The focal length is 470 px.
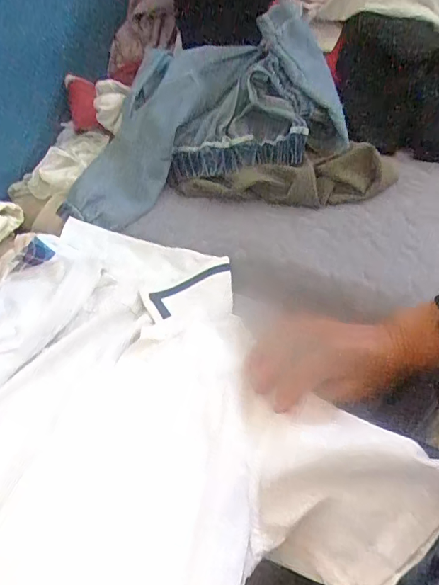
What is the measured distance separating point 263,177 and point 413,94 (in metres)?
0.501

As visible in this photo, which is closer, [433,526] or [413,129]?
[433,526]

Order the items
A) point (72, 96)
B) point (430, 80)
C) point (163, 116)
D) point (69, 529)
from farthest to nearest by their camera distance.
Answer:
point (430, 80) > point (72, 96) > point (163, 116) > point (69, 529)

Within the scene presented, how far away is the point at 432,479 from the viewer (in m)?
0.333

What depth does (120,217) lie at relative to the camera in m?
0.633

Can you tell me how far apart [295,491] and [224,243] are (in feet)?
1.039

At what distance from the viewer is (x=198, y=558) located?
350 millimetres

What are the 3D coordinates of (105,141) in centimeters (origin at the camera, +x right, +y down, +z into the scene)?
(-17.4, -23.1, 72.2)

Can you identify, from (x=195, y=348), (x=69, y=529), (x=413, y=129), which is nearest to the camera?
(x=69, y=529)

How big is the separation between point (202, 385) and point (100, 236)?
0.835 feet

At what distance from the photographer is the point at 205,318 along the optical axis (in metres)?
0.504

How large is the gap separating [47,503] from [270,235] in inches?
14.88

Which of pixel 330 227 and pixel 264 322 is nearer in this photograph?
pixel 264 322

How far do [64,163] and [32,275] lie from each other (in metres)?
0.247

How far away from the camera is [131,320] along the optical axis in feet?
1.649

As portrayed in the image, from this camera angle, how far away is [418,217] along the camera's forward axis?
1.976 feet

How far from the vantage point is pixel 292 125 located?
63.8cm

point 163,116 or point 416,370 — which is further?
point 163,116

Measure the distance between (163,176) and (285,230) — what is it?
0.193m

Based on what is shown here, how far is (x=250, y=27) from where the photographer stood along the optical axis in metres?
0.711

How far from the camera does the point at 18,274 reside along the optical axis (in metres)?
0.505

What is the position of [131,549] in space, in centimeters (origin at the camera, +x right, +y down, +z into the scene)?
(-6.6, 19.3, 36.0)

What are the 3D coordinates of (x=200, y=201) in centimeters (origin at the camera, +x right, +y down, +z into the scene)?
(-2.7, -12.6, 65.4)
